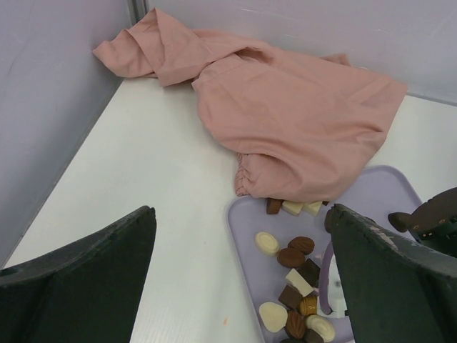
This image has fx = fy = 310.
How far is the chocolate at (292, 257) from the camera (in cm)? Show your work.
Real size ≈ 3.7 cm
Edge pixels: (277, 257), (305, 257)
Size in the image = 305 - 277 = 28 px
Depth = focal length × real size / size in the image = 310 × 3.7 / 28 = 41.0 cm
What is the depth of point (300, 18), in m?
0.59
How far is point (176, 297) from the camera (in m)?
0.38
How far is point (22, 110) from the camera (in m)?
0.40
